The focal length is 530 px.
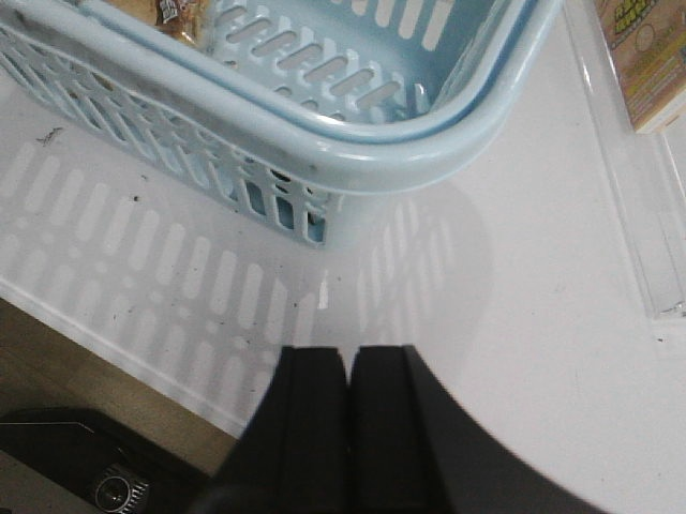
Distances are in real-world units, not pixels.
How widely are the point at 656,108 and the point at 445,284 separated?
0.198 metres

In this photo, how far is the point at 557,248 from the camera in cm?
36.6

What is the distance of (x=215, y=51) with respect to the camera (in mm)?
386

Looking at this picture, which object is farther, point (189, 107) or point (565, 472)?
point (565, 472)

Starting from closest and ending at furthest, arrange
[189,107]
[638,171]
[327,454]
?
[327,454], [189,107], [638,171]

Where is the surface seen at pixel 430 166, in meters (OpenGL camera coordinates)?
(0.029, 0.025, -0.172)

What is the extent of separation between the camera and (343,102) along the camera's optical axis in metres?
0.380

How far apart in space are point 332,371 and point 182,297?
0.807ft

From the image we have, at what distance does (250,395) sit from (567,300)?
0.215 m

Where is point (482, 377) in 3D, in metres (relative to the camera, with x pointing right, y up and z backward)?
(0.089, -0.083, -0.330)

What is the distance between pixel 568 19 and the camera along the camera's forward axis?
442 mm

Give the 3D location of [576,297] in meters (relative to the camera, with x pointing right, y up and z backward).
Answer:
(0.158, -0.035, -0.355)

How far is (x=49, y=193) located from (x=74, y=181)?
0.016 metres

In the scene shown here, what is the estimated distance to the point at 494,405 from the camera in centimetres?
32.5

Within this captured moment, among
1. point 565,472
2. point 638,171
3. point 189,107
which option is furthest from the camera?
point 638,171

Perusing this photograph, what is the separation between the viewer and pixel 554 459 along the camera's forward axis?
0.317m

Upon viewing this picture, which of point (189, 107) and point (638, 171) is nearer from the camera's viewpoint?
point (189, 107)

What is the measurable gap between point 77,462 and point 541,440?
875 mm

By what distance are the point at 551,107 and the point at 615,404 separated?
21.9cm

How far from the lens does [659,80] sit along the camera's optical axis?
1.213 feet

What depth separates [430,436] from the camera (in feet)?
0.264

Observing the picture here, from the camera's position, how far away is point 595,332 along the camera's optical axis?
13.68 inches

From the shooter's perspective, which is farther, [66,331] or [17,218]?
[17,218]
